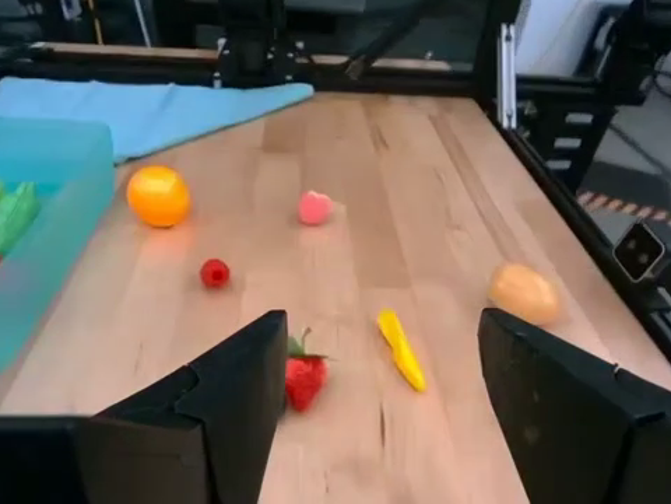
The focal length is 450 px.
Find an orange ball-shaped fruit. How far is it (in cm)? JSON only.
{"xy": [157, 195], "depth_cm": 40.5}
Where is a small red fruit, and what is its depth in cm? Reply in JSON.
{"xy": [213, 272], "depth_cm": 36.5}
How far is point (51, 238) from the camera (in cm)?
33.7
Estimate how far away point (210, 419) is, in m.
0.067
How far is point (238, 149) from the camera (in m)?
0.555
